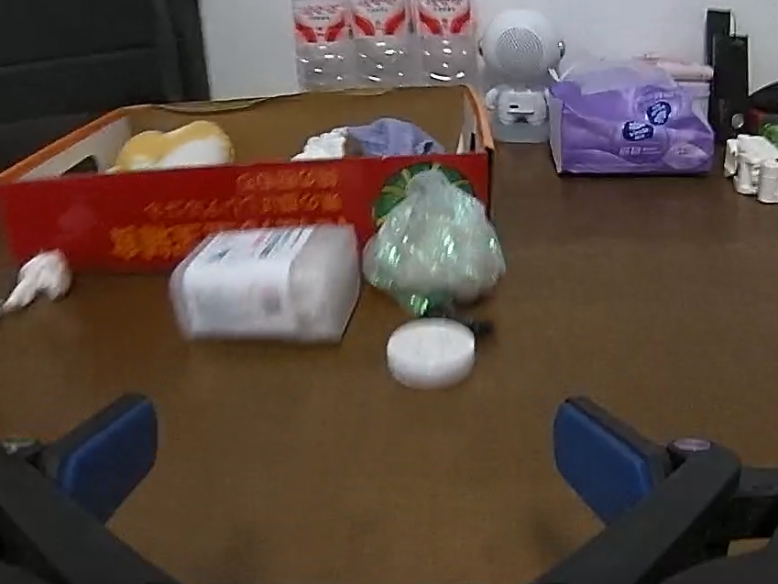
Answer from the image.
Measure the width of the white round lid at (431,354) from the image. About 4 centimetres, judging by the image.
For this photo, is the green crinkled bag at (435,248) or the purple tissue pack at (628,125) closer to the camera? I'd say the green crinkled bag.
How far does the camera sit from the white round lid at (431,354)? 30 centimetres, roughly.
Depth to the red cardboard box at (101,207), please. Approximately 40 centimetres.
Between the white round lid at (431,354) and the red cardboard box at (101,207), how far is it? approx 23 centimetres
